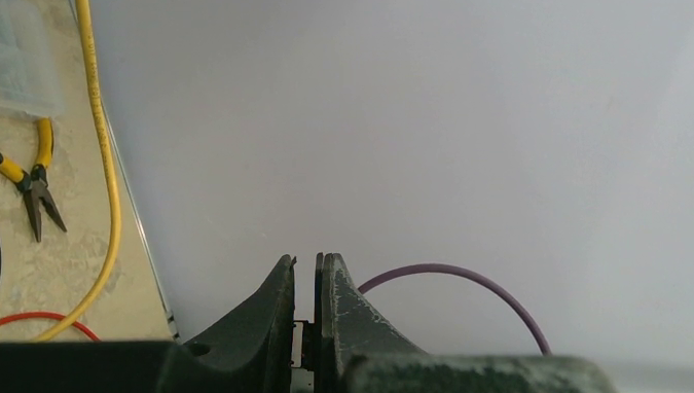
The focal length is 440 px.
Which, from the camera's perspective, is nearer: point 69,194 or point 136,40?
point 69,194

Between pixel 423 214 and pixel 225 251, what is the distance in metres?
0.33

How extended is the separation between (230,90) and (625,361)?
74.4cm

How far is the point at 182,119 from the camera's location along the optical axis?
0.72 metres

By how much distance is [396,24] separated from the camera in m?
0.67

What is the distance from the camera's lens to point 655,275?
66.2 cm

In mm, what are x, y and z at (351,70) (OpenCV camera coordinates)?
(6, -195, 681)

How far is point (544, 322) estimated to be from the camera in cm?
68.6

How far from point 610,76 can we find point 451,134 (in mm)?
240

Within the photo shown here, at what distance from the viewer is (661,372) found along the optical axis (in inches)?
26.64

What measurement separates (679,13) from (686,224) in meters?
0.30

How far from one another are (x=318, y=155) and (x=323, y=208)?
84 millimetres

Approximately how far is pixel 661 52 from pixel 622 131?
0.398 feet

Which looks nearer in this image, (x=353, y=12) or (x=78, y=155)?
(x=78, y=155)

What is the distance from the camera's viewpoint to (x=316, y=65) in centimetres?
68.6

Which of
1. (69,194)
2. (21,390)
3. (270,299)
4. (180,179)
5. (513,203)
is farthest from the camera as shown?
(180,179)

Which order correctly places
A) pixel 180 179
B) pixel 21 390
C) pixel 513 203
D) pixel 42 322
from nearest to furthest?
1. pixel 21 390
2. pixel 42 322
3. pixel 513 203
4. pixel 180 179

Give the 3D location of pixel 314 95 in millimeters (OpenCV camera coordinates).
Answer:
(-52, -159, 690)

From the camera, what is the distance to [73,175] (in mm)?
559

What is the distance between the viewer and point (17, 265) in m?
0.44

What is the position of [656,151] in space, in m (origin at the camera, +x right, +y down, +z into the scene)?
(0.451, -0.065, 0.646)

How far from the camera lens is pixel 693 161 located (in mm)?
642

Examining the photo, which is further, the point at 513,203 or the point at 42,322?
the point at 513,203
